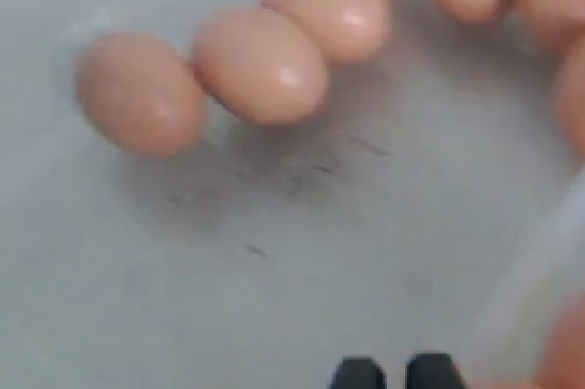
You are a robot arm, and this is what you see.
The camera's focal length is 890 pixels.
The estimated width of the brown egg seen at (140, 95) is 4.5 centimetres.
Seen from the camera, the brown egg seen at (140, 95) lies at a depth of 31.7 centimetres.
